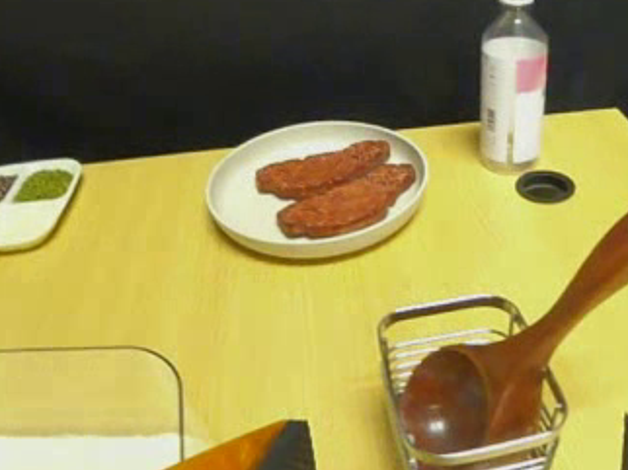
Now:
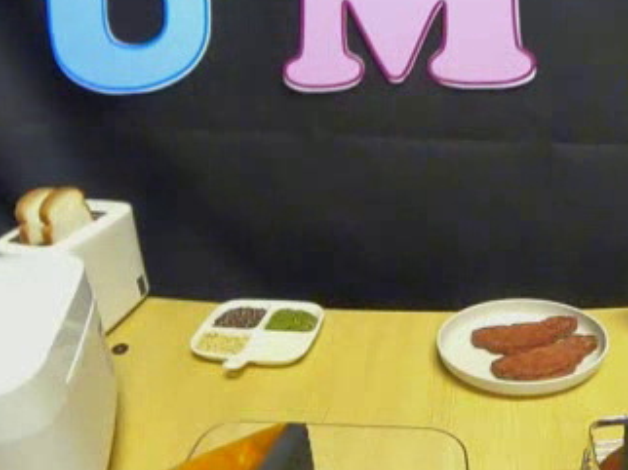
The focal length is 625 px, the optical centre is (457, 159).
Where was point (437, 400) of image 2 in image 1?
[211, 276]
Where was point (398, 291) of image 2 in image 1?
[174, 127]
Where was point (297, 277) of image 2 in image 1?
[60, 125]
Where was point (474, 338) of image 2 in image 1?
[259, 180]
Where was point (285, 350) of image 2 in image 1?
[32, 226]
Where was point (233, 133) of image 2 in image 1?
out of view
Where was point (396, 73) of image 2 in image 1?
out of view
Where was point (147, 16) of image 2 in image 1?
out of view
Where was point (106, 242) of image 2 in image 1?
out of view
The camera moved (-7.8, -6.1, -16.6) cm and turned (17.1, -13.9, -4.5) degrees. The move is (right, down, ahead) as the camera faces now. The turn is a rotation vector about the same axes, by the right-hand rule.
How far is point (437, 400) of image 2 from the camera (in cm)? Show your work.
Same point in image 1: (211, 276)
Lens distortion: too large to triangulate
Estimated depth ≈ 61.9 cm
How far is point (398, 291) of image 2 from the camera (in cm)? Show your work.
Same point in image 1: (174, 127)
Lens distortion: too large to triangulate
Estimated depth ≈ 93.0 cm
